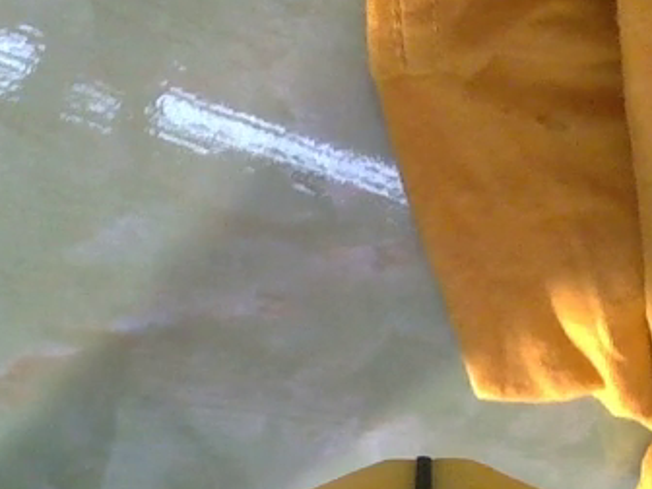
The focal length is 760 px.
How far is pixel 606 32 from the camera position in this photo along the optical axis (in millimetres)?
142

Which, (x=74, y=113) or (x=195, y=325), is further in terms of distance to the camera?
(x=195, y=325)

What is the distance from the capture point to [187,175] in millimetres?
158

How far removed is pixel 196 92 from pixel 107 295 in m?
0.053

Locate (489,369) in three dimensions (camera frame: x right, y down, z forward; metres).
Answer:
(0.043, 0.033, 0.198)

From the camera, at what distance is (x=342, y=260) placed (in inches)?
6.93

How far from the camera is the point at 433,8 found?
0.134 m

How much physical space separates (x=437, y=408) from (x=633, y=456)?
7.8 centimetres

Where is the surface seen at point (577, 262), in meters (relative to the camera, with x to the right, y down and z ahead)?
(0.060, 0.004, 0.178)

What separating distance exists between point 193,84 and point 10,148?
3.6 cm

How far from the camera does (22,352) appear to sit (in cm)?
17.9

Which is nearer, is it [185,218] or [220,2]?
[220,2]

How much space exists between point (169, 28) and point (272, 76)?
0.068ft

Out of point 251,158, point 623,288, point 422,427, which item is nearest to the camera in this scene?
point 251,158

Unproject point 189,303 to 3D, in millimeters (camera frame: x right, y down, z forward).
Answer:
(-30, 13, 177)

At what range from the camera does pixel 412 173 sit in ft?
0.522

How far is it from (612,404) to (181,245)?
0.118 m

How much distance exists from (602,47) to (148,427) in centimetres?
14.1

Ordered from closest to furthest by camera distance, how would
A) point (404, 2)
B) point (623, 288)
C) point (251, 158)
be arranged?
point (404, 2) → point (251, 158) → point (623, 288)

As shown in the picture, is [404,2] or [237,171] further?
[237,171]

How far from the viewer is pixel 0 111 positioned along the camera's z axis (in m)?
0.145

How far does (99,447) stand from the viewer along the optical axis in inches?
7.92

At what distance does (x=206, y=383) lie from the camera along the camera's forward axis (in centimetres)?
19.3
